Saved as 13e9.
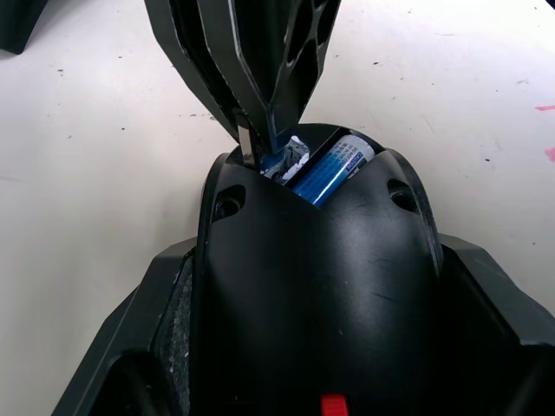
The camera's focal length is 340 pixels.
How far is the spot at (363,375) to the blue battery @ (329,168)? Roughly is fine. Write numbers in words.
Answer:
Five centimetres.
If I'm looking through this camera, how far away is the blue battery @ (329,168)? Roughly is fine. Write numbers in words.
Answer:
Nine centimetres.
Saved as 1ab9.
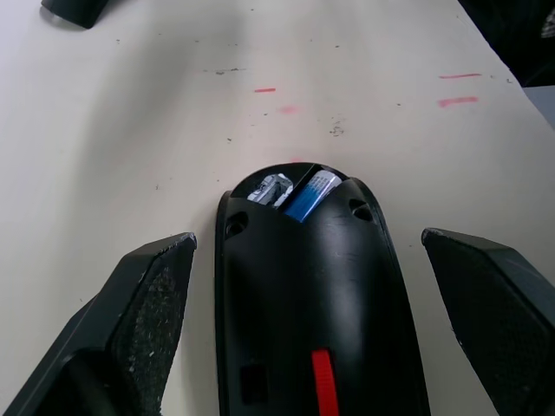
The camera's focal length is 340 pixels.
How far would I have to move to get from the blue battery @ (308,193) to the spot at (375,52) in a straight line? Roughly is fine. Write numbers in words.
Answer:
Thirteen centimetres.
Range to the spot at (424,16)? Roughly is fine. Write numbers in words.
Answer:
Twenty-two centimetres.
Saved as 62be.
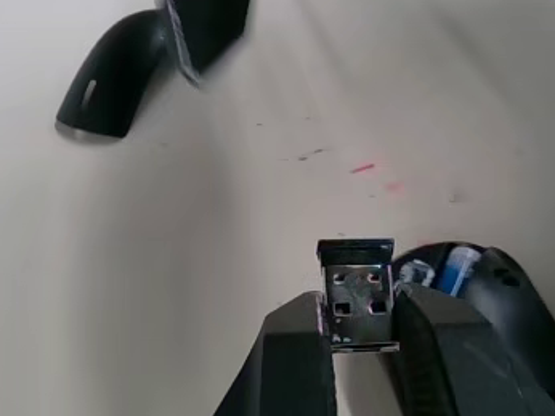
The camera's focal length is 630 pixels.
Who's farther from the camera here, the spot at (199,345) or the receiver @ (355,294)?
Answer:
The spot at (199,345).
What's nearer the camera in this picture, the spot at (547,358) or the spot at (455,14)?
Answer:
The spot at (547,358).
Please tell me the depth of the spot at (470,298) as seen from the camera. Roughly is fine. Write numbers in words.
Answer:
Twenty-one centimetres.
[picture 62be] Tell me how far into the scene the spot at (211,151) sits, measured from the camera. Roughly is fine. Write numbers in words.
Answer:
Thirty-four centimetres.
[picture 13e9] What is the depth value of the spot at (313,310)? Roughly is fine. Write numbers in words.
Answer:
Seven centimetres.
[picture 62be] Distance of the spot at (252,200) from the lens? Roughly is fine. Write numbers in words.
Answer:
Thirty-one centimetres.
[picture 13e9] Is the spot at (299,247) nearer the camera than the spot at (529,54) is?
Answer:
Yes.
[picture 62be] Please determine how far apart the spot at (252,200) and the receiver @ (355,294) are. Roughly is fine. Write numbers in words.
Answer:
Twenty-one centimetres.
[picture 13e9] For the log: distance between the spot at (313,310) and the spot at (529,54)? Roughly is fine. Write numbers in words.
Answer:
Fifteen centimetres.
